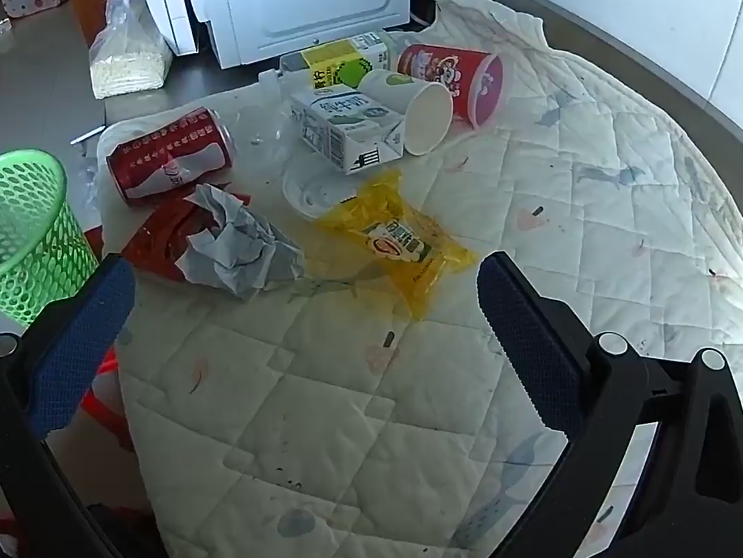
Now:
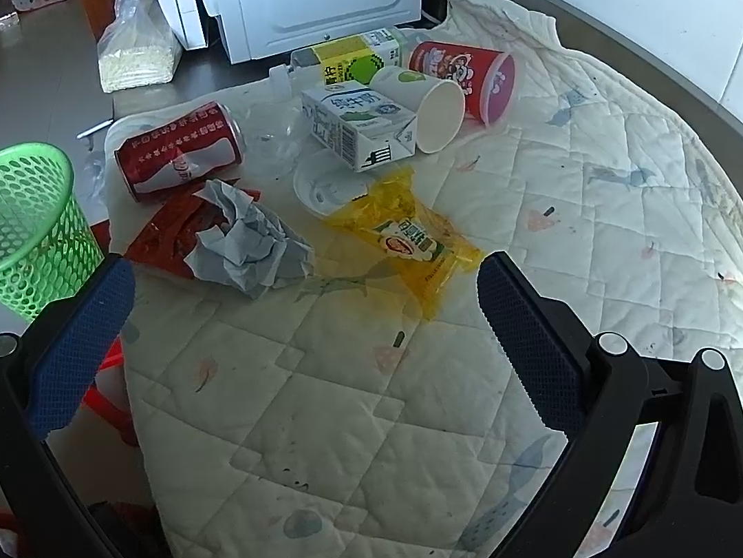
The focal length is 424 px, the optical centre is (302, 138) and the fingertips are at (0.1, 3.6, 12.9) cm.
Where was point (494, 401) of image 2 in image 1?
[485, 400]
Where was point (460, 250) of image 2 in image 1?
[448, 250]
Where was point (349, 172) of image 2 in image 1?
[338, 175]
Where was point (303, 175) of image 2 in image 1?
[292, 178]
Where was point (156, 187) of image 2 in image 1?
[148, 192]
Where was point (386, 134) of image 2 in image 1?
[375, 137]
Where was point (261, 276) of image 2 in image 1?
[251, 278]
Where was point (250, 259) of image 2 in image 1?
[240, 262]
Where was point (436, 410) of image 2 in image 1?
[427, 409]
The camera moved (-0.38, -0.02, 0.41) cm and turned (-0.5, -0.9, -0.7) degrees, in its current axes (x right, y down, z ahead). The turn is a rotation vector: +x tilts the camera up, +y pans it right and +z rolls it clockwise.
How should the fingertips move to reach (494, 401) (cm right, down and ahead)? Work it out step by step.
Same point in image 1: (485, 400)
Lens distortion: too large to triangulate
Estimated depth: about 21.6 cm
Right of the camera: about 12.6 cm
Down from the camera: about 17.1 cm
From the fingertips = (right, down, depth) - fingertips = (12.6, 17.1, 21.6) - (0.1, 3.6, 12.9) = (12.5, 13.5, 8.7) cm
Between the fingers? no
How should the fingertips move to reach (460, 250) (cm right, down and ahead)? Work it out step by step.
Same point in image 1: (448, 250)
Lens distortion: small
Corrected for the turn = (448, 250) rotated by (0.5, 0.9, 0.7) degrees = (454, 248)
Disparity in x = 454 - 460 = -6 px, too small to triangulate
Estimated depth: about 26.4 cm
Right of the camera: about 10.7 cm
Down from the camera: about 7.5 cm
From the fingertips = (right, down, depth) - fingertips = (10.7, 7.5, 26.4) - (0.1, 3.6, 12.9) = (10.6, 3.9, 13.5) cm
Between the fingers? no
